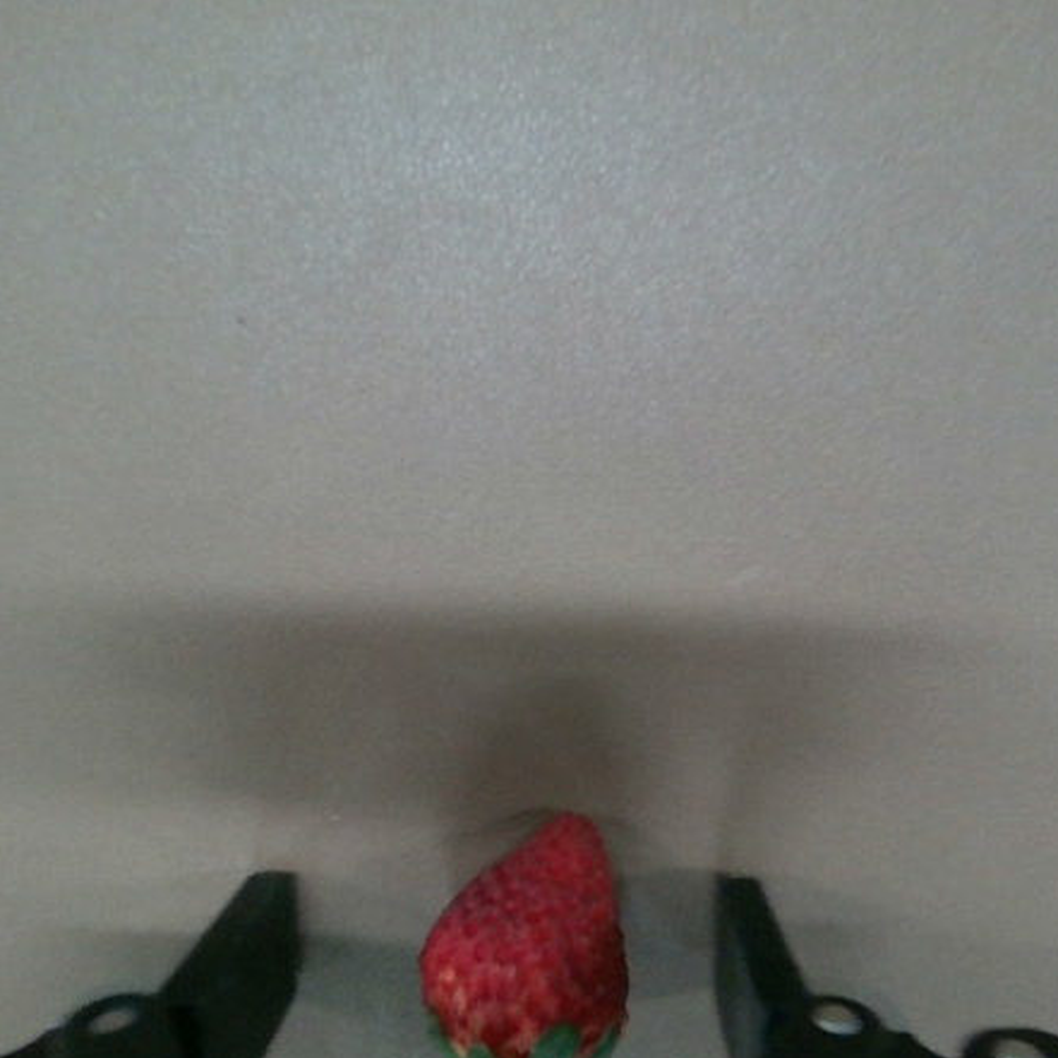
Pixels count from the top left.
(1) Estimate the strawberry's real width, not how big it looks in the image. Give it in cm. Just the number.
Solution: 2.9
